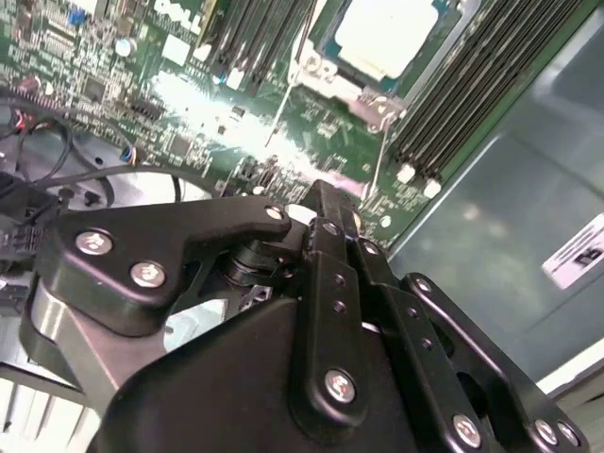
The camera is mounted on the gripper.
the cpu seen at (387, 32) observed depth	7.8 inches.
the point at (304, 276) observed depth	3.7 inches.
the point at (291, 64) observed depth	8.5 inches.
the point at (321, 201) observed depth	5.8 inches.
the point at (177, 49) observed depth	8.4 inches.
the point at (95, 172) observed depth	9.3 inches.
